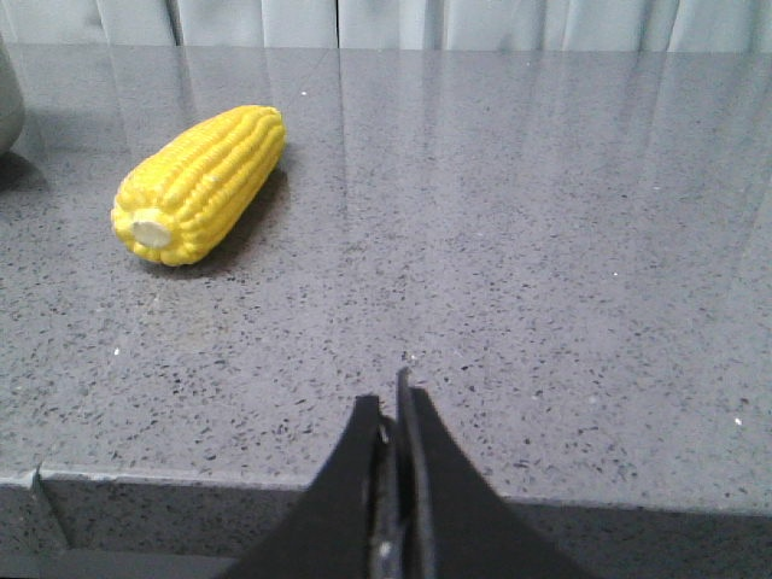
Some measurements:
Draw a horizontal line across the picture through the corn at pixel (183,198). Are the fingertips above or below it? Below.
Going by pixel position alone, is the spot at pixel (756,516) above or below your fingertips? Below.
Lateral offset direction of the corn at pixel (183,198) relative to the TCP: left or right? Left.
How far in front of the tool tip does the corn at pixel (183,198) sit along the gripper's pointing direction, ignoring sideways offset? Around 16.3cm.
